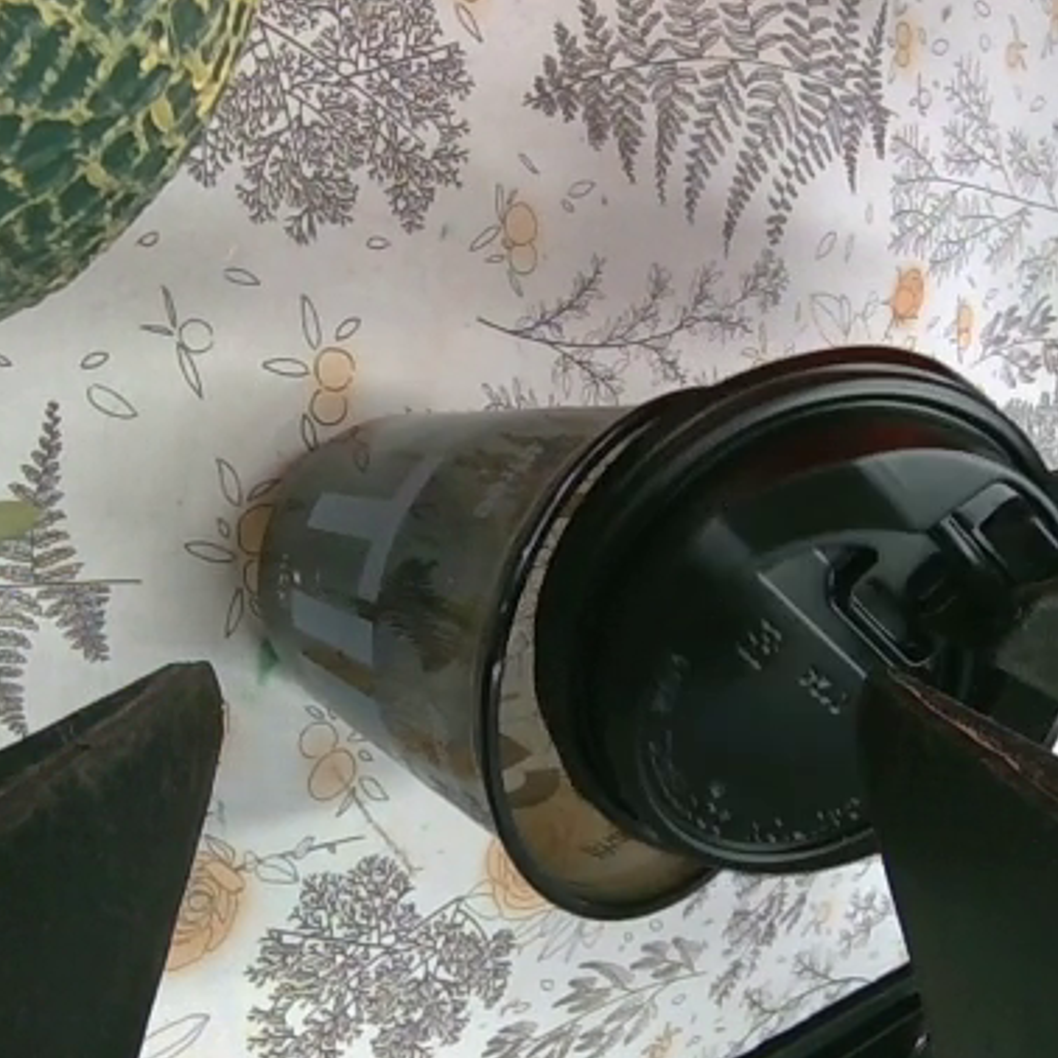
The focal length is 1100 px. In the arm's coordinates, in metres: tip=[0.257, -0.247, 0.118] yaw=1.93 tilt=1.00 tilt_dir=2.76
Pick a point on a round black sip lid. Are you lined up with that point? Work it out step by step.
Round black sip lid: at (829, 524)
Spot straight below the gripper: (476, 674)
Error right in the image: about 0.032 m
Error up in the image: about 0.022 m
Image right, in the arm's axes = (cos(yaw), sin(yaw)) = (cos(1.93), sin(1.93)) = (-0.352, 0.936)
Image up, in the arm's axes = (-sin(yaw), cos(yaw)) = (-0.936, -0.352)
Move = error right * image right + error up * image up = 0.032 * (-0.352, 0.936) + 0.022 * (-0.936, -0.352) = (-0.032, 0.022) m
Target = tip + move = (0.257, -0.247) + (-0.032, 0.022) = (0.225, -0.225) m
Length of the move = sqrt((-0.032)^2 + 0.022^2) = 0.039 m
Lined up (within 0.02 m)? 0.039 >= 0.02, so no
